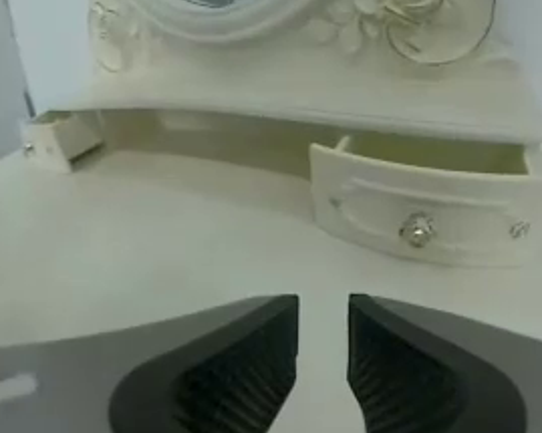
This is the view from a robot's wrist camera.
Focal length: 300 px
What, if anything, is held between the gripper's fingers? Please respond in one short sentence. The gripper is not holding anything.
How far is the dressing table at 148,232 located from the point at 347,111, in centimeters? 22.9 cm
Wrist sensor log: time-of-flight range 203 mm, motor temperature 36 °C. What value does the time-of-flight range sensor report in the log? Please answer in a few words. 203 mm
Taking 40 cm as the threshold, is the dressing table at 148,232 beyond it from the camera? No
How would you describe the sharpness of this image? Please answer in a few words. Soft and slightly blurry.
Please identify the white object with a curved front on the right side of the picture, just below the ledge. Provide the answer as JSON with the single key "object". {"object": "drawer"}
